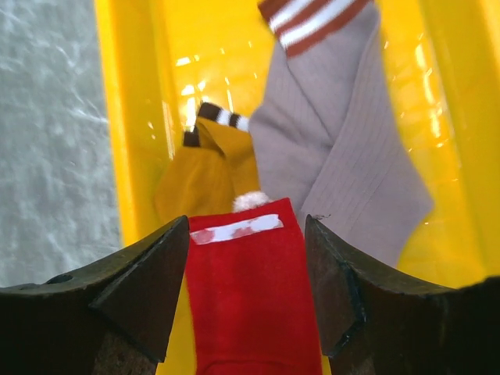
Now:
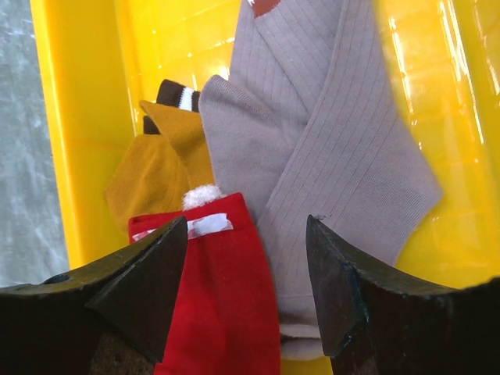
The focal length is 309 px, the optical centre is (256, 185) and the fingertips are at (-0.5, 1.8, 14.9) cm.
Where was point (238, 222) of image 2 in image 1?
[287, 222]
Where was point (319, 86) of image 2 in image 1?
[341, 117]
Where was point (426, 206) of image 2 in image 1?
[421, 214]
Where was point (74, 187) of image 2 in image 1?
[133, 189]
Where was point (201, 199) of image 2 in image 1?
[253, 203]
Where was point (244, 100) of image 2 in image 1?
[284, 124]
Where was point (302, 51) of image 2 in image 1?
[327, 89]
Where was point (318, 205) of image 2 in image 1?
[340, 210]
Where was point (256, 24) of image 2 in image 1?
[288, 64]
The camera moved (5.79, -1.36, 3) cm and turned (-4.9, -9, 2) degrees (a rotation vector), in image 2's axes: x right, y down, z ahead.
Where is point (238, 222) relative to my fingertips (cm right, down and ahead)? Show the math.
Same point in image 1: (287, 222)
Lens distortion: small
Corrected for the turn = (287, 222) rotated by (4.9, 9, -2) degrees = (338, 194)
Shift in x = 338 - 238 = 100 px
Pixels from centre = 338 - 256 = 82 px
Depth = (focal length * move right - pixels from centre * move ahead) / shift = (309 * 5.79 - 82 * 3) / 100 = (1789.11 - 246) / 100 = 1543.11 / 100 = 15.4 cm
Right of the camera = (x - centre x) * depth / focal length = (238 - 256) * 15.4 / 309 = -0.9 cm
Down from the camera = (y - centre y) * depth / focal length = (222 - 185) * 15.4 / 309 = 1.8 cm
From the fingertips = (right, down, depth) - fingertips = (-0.9, 1.8, 15.4) - (-0.5, 1.8, 14.9) = (-0.4, 0.0, 0.5) cm
Is that point where the fingertips would close? yes
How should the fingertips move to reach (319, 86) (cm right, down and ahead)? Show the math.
Same point in image 1: (341, 117)
Lens distortion: small
Corrected for the turn = (341, 117) rotated by (4.9, 9, -2) degrees = (396, 80)
Shift in x = 396 - 319 = 77 px
Pixels from centre = 396 - 256 = 140 px
Depth = (focal length * move right - pixels from centre * move ahead) / shift = (309 * 5.79 - 140 * 3) / 77 = (1789.11 - 420) / 77 = 1369.11 / 77 = 17.8 cm
Right of the camera = (x - centre x) * depth / focal length = (319 - 256) * 17.8 / 309 = 3.6 cm
Down from the camera = (y - centre y) * depth / focal length = (86 - 185) * 17.8 / 309 = -5.7 cm
From the fingertips = (right, down, depth) - fingertips = (3.6, -5.7, 17.8) - (-0.5, 1.8, 14.9) = (4.1, -7.5, 2.9) cm
Is that point where the fingertips would close? no
